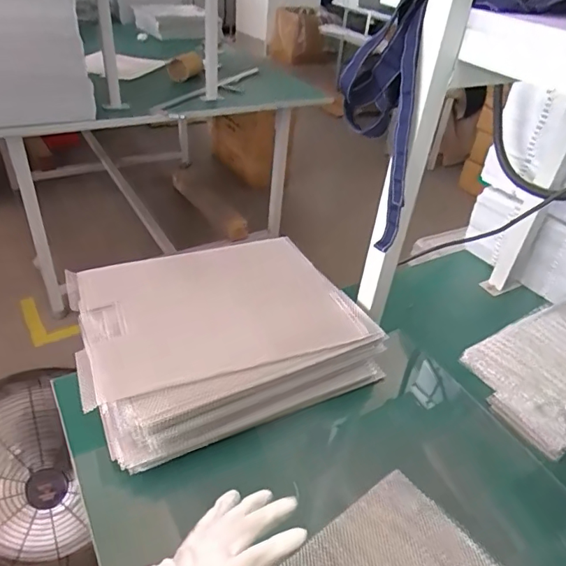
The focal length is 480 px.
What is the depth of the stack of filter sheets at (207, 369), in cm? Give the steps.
Edges: (77, 382), (384, 332)
Actual size ≈ 44.6 cm
Apparent size = √((384 − 77)² + (382 − 332)²) = 311 px
Distance from the camera = focal length × actual size / apparent size = 480 × 44.6 / 311 = 68.8 cm
